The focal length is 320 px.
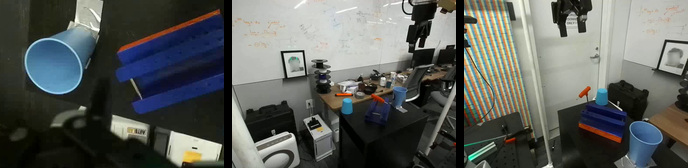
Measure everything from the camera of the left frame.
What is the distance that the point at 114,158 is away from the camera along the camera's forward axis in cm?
9.0

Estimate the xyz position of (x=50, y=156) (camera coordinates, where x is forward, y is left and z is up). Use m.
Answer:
(0.112, 0.021, -0.025)

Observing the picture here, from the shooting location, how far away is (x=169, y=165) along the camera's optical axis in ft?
0.279

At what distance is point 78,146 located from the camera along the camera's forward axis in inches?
4.27

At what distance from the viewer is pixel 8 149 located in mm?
100

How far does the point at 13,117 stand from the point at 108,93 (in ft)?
6.224

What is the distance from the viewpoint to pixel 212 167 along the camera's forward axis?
89 mm

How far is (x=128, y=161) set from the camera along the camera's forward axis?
8.7 cm

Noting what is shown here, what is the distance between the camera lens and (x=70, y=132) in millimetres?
110

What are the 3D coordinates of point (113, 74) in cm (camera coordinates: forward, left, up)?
(56.5, -0.3, 1.6)

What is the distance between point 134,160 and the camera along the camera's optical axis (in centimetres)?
8.7

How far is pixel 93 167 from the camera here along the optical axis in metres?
0.118

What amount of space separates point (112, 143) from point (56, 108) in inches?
71.07

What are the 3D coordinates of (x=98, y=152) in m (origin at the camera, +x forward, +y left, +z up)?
(0.097, 0.004, -0.020)
